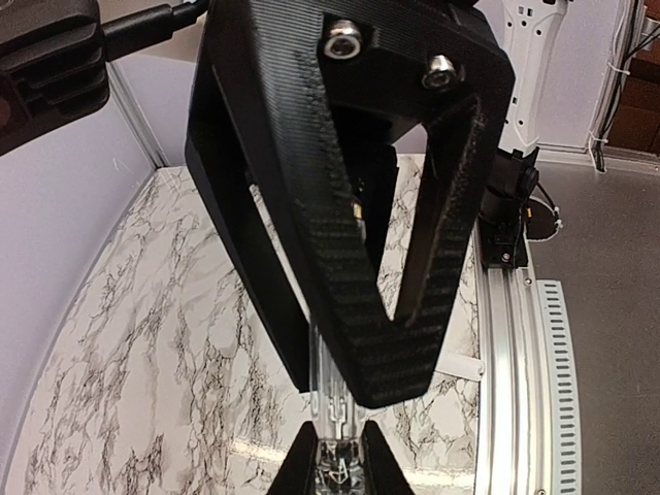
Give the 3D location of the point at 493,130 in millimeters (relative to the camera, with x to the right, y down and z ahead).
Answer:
(32, -26, 64)

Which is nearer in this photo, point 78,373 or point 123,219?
point 78,373

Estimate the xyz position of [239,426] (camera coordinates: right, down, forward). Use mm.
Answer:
(-116, 207, 375)

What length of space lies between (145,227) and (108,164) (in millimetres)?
195

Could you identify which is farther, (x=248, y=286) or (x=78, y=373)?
(x=78, y=373)

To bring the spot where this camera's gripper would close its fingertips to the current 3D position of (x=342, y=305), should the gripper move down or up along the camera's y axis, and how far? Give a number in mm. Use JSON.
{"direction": "up", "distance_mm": 45}

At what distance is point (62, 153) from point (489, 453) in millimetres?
856

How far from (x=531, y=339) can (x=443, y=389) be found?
5.13 inches

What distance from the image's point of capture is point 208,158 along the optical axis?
0.089m

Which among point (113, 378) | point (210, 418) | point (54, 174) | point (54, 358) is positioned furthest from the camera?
point (54, 174)

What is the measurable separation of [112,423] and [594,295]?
70.8cm

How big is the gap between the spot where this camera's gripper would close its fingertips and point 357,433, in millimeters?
24

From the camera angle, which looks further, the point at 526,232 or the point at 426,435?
the point at 526,232

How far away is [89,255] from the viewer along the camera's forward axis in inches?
24.12

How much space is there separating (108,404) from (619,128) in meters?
1.041

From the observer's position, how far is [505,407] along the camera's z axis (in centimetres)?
33.8

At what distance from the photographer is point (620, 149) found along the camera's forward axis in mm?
542

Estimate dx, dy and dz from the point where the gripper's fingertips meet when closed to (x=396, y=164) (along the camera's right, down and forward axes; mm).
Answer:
(20, -84, 23)

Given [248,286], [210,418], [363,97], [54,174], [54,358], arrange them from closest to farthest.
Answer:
1. [363,97]
2. [248,286]
3. [210,418]
4. [54,358]
5. [54,174]

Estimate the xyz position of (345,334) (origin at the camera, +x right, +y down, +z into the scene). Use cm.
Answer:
(0.1, 1.2, 5.3)

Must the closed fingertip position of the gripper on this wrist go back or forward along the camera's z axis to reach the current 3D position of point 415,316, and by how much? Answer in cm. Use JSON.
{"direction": "back", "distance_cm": 3.4}

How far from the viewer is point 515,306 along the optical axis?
41.3 cm

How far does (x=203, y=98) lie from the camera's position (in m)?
0.080

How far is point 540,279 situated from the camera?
1.403 ft

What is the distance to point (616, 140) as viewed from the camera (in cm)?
53.8

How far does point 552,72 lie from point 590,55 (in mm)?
86

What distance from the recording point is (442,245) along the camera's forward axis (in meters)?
0.062
